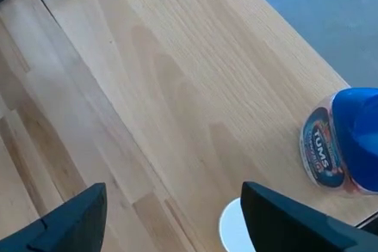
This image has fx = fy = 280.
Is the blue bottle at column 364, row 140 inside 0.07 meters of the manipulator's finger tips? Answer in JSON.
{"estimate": false}
